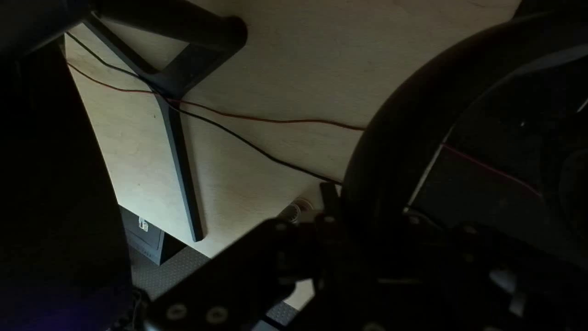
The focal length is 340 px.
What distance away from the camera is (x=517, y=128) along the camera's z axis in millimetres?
359

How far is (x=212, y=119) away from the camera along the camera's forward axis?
534mm

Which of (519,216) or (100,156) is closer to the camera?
(519,216)

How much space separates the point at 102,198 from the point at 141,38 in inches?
10.27

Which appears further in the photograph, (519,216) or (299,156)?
(299,156)

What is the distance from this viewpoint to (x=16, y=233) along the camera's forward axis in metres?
0.396

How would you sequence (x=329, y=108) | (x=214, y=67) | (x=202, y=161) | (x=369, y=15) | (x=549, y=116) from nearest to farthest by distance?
(x=549, y=116) < (x=369, y=15) < (x=329, y=108) < (x=214, y=67) < (x=202, y=161)

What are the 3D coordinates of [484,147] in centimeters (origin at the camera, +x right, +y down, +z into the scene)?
(21.2, -2.2, 37.7)

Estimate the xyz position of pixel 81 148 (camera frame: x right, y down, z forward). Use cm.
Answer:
(-30.1, -2.6, 47.6)

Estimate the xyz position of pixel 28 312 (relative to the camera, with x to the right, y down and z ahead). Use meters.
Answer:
(-0.336, 0.184, 0.426)

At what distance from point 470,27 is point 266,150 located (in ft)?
0.978

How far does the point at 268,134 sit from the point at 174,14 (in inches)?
8.30

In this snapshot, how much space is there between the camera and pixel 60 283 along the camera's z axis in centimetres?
45.8

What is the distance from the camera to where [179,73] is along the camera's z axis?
0.518m

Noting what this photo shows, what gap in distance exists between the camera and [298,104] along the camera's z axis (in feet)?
1.514

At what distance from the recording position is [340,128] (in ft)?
1.462

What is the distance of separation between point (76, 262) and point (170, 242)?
30.14 inches

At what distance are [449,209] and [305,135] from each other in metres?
0.207

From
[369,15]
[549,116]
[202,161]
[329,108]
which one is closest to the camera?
[549,116]

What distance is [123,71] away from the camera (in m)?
0.577

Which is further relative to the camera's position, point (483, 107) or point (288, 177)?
point (288, 177)

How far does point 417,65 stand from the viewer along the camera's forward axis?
38.5 centimetres

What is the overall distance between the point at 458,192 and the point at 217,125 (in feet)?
1.140
